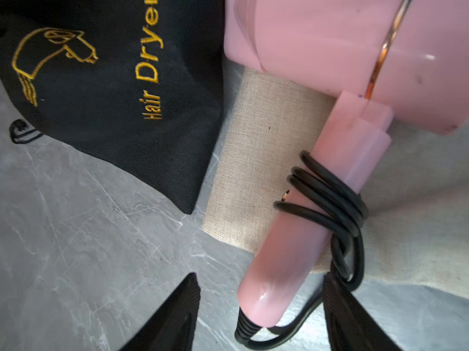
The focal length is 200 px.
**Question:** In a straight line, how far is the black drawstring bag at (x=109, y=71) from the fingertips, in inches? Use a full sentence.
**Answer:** From the fingertips, the distance to the black drawstring bag at (x=109, y=71) comes to 6 in.

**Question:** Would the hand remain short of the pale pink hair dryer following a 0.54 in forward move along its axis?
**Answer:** yep

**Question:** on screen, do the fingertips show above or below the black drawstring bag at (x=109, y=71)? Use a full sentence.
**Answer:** The fingertips appear below the black drawstring bag at (x=109, y=71) in the photo.

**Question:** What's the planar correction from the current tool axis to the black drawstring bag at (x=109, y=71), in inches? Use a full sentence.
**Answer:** The gripper should go 4 in to the left and 3 in up.

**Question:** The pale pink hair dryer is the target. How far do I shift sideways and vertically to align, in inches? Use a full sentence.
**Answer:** The sideways and vertical offset from the gripper's axis to the pale pink hair dryer is 2 in to the right and 4 in up.

